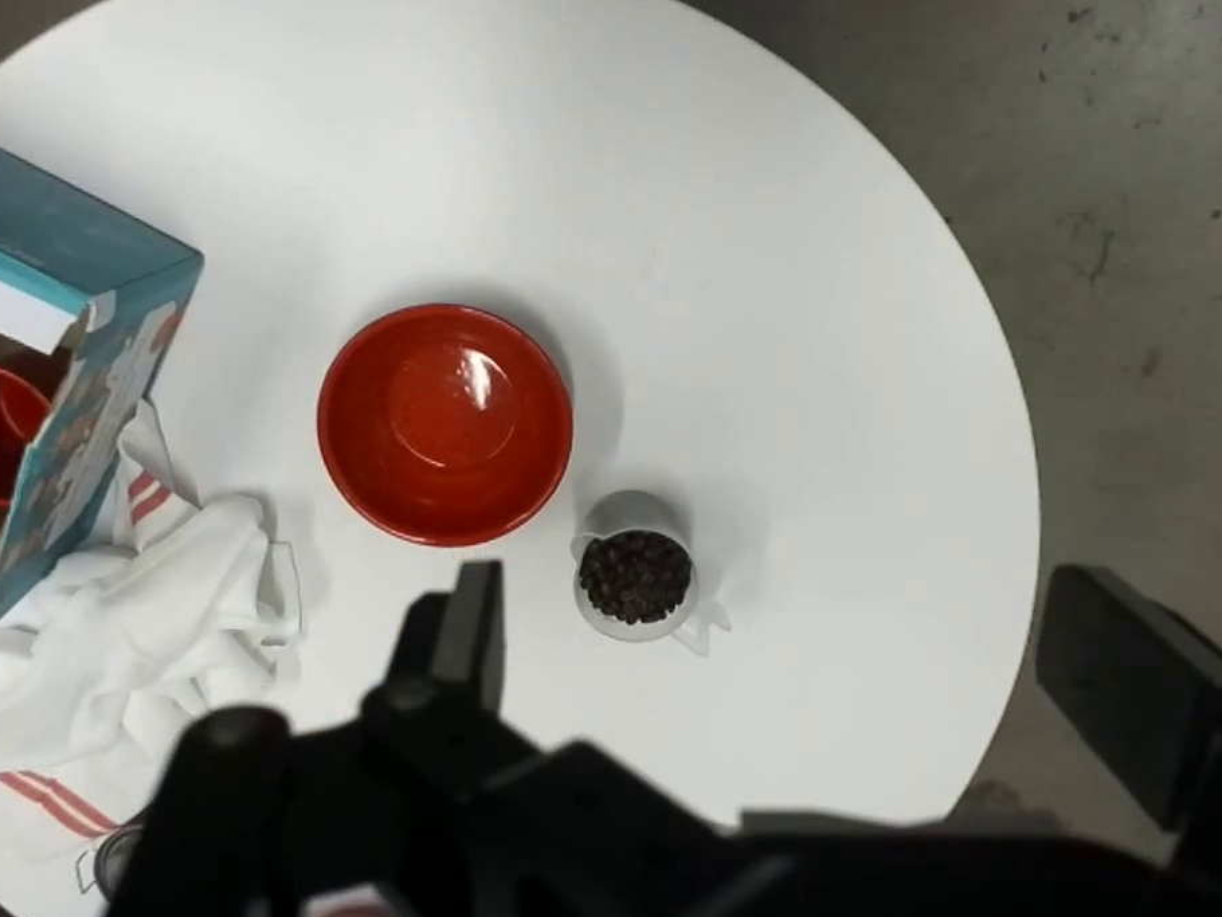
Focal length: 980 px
- point-to-point distance the red bowl seen at column 443, row 427–the tabletop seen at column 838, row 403: 10.8 in
- the red bowl physical width: 6.5 in
- distance from camera to the red bowl: 26.9 in
